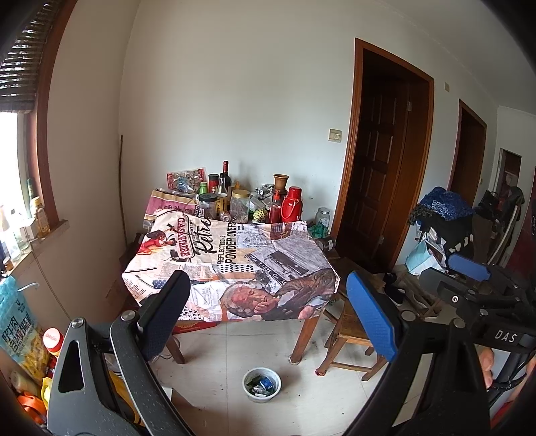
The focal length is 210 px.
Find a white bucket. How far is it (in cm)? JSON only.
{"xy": [274, 377], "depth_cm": 79.6}
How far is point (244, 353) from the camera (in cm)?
105.2
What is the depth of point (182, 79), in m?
0.97
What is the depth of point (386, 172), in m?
1.83
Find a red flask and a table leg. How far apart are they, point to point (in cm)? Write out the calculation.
Red flask: pixel (291, 208), depth ≈ 101.7 cm
Table leg: pixel (308, 327), depth ≈ 83.7 cm
Offset across the image ≈ 55.7 cm
Depth offset = 101.7 − 83.7 = 18.0 cm
Total distance = √(offset across the image² + depth offset²) = √(55.7² + 18.0²) = 58.5 cm
